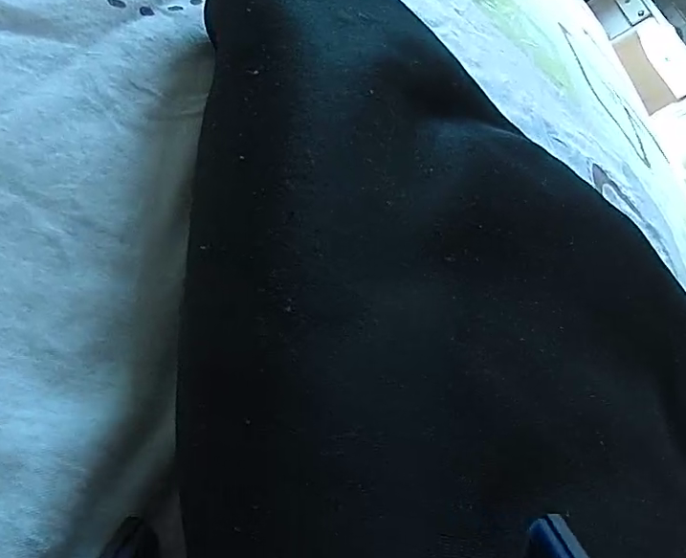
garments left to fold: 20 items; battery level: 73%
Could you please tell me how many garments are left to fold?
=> 20 items
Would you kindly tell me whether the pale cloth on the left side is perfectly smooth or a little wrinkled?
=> A little wrinkled.
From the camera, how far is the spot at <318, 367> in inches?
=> ~4.0 in
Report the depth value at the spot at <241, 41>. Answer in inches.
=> ~5.7 in
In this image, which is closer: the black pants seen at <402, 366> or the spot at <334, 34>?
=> the black pants seen at <402, 366>
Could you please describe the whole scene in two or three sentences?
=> A large piece of black fabric, which looks like a garment such as pants, fills most of the view and is dotted with small specks of lint. It lies on a pale, patterned cloth that resembles a bedsheet. The tips of two dark gripper fingers show along the bottom edge.
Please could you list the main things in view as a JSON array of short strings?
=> ["black fabric garment", "pale patterned cloth", "two gripper fingertips"]
